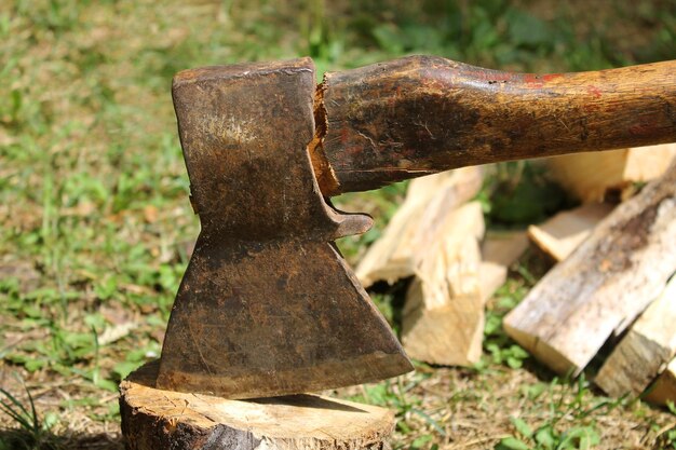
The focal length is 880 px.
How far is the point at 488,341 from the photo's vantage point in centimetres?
356

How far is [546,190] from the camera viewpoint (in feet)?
14.6

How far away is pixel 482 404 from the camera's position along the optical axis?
3205mm

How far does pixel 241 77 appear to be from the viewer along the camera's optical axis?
222 cm

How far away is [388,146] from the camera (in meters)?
2.30

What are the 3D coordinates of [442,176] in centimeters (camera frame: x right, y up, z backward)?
(52, 24, -439)

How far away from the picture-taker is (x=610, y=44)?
18.8 feet

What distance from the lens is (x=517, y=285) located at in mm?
3945

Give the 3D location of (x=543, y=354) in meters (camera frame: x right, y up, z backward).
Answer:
(0.78, -0.49, -3.36)

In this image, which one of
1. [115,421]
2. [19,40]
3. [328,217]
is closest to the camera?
[328,217]

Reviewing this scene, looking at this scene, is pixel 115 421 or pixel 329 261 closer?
pixel 329 261

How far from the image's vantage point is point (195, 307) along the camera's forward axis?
2361 millimetres

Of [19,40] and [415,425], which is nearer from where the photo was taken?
[415,425]

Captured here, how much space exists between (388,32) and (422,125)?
135 inches

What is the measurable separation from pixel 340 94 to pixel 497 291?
6.18ft

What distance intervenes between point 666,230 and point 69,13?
12.1 ft

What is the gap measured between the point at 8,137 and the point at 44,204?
0.67 m

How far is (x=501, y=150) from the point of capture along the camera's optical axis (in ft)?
7.59

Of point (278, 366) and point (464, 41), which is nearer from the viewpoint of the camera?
point (278, 366)

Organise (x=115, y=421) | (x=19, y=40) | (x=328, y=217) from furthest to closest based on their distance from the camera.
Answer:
(x=19, y=40)
(x=115, y=421)
(x=328, y=217)

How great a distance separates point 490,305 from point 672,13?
3.35 m

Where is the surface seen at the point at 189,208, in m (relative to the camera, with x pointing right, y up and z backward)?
(-0.72, 0.08, -4.31)

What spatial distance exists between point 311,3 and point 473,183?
2.18m
